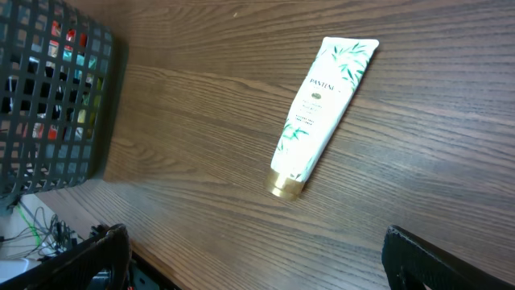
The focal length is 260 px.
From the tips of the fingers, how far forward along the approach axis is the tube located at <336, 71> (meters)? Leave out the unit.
0.249

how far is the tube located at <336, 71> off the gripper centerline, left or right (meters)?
right 0.096

